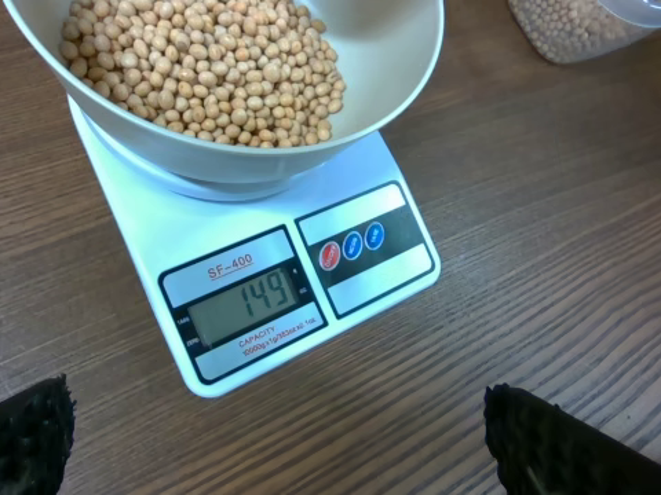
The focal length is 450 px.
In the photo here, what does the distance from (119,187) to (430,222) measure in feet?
0.591

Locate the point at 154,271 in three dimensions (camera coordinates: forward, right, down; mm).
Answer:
(198, -81, 11)

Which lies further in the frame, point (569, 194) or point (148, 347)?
point (569, 194)

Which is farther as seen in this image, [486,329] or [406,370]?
[486,329]

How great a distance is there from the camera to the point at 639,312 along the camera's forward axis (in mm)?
318

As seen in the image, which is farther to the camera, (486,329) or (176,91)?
(486,329)

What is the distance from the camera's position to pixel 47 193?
0.696 feet

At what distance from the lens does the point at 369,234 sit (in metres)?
0.244

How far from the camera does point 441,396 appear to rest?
0.827 ft

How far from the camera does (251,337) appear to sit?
21.1cm

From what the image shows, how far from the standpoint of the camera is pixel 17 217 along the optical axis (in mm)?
204

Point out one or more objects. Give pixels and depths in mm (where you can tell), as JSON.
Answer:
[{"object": "scale", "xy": [131, 193], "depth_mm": 203}, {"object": "grey display", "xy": [245, 303], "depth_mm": 212}, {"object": "clear tub", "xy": [577, 28]}, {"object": "bowl", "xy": [395, 95], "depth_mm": 182}]

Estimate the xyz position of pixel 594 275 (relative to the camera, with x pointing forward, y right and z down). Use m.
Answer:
(0.314, 0.176, 0.019)

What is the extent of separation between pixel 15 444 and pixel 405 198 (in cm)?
21.7

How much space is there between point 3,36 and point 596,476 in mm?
307

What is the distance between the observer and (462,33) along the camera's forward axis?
34.2 cm

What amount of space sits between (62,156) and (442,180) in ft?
0.735

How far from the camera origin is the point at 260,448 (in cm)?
21.3
